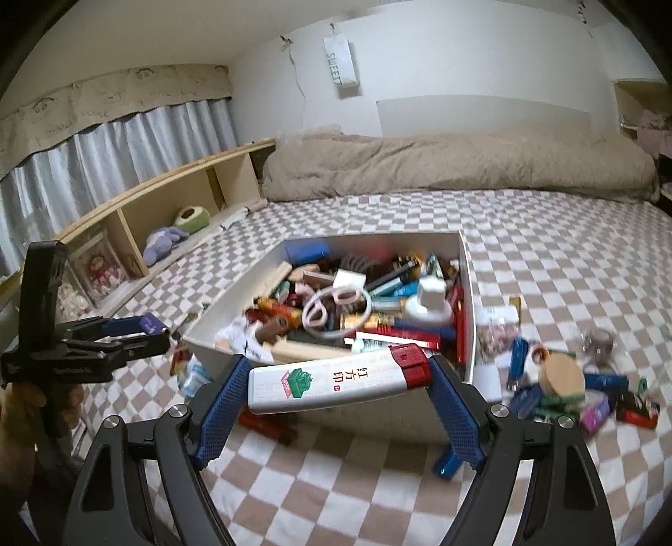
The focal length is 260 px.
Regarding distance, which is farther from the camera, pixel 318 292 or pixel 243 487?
pixel 318 292

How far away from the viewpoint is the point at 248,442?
0.817 ft

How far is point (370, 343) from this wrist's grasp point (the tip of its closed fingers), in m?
0.103

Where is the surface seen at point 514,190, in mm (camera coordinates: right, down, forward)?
(661, -371, 760)

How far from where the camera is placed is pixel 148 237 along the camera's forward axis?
794 millimetres

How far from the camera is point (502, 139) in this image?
0.747m

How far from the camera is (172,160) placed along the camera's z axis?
0.959 metres

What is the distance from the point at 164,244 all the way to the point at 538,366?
40.93 inches

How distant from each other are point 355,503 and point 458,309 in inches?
8.82

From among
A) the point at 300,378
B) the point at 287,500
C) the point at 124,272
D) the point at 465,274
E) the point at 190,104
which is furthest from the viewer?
the point at 190,104

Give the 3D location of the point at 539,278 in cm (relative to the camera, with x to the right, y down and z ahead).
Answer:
(37.0, -1.8, 37.4)

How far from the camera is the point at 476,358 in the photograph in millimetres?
269

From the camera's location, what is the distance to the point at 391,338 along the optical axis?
234 millimetres

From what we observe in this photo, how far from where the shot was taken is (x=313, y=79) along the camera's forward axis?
1036 millimetres

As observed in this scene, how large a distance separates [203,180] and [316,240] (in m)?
1.049

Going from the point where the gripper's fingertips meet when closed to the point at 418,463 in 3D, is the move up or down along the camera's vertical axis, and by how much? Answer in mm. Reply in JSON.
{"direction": "down", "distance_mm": 132}

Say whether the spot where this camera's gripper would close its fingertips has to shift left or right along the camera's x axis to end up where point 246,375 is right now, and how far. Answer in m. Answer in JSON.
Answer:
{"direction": "left", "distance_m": 0.043}

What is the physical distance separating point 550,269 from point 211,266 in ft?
2.790

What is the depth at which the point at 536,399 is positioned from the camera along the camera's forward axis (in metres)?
0.192

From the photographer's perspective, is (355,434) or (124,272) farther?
(124,272)

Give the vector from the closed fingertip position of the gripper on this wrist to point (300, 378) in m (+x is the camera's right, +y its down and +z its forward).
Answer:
(-0.018, 0.004, -0.020)

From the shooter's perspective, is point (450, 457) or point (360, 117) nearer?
point (450, 457)

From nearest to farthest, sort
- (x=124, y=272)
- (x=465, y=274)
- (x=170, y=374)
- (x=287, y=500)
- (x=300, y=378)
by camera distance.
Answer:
(x=300, y=378) → (x=287, y=500) → (x=465, y=274) → (x=170, y=374) → (x=124, y=272)

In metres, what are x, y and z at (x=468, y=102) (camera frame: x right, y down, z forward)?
(0.609, -0.876, 0.874)

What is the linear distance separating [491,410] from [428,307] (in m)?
0.187

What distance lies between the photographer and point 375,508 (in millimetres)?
166

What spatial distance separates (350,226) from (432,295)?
534 millimetres
